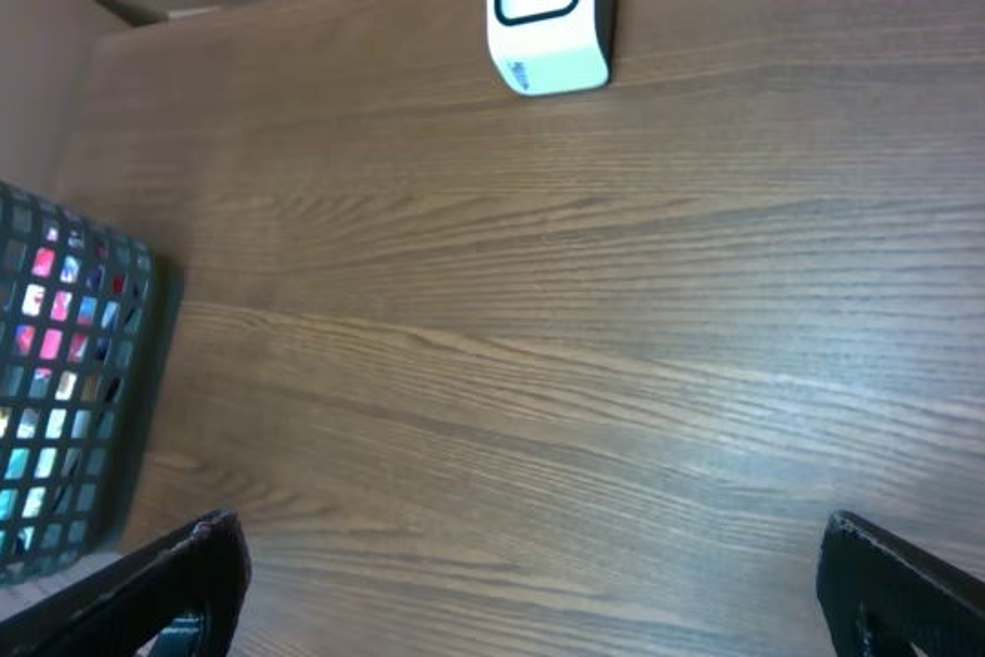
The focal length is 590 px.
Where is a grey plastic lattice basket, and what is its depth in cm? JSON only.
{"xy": [66, 291], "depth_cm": 52.8}
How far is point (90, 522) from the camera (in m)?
0.58
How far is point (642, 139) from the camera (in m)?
0.46
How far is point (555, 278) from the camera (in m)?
0.47
